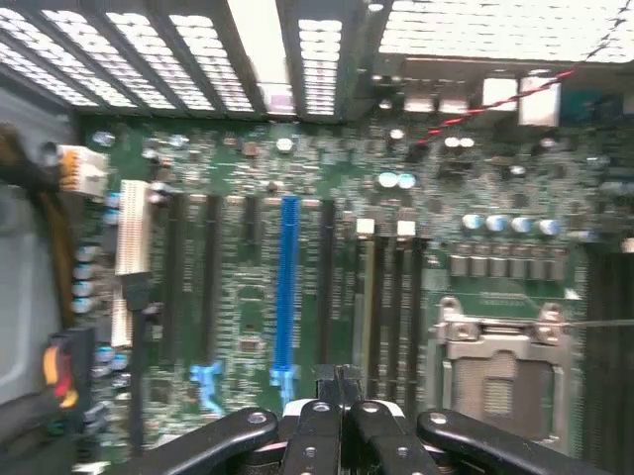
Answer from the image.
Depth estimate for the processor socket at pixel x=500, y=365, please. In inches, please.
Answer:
8.1 in.
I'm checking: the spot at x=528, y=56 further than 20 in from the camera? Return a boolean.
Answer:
False
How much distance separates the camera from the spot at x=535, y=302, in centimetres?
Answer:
Depth: 20.9 cm.
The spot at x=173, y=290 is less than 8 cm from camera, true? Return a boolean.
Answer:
False
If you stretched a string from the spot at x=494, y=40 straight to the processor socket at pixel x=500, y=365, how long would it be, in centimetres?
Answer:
Around 15.8 cm, point to point.
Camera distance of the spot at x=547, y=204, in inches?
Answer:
8.3 in from the camera.
